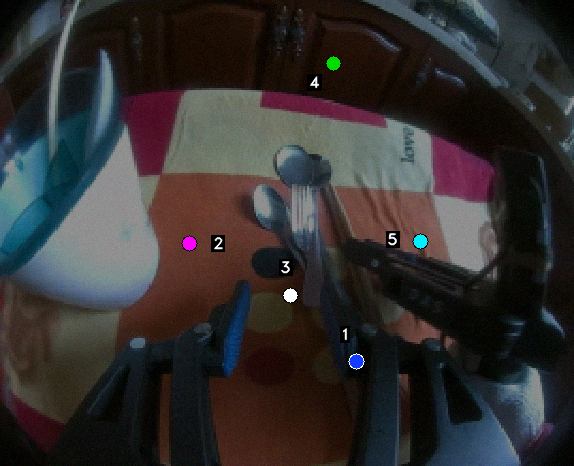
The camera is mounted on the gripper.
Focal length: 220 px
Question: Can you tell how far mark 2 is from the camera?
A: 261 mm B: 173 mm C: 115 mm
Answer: B

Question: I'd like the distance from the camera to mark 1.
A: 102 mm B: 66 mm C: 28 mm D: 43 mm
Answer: B

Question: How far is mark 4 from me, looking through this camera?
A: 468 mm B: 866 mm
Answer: A

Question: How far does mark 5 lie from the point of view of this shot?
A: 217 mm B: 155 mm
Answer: A

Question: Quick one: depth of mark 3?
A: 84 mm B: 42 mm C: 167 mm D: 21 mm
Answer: C

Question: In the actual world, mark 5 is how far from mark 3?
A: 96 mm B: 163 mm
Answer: B

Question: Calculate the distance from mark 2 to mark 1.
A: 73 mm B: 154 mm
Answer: B

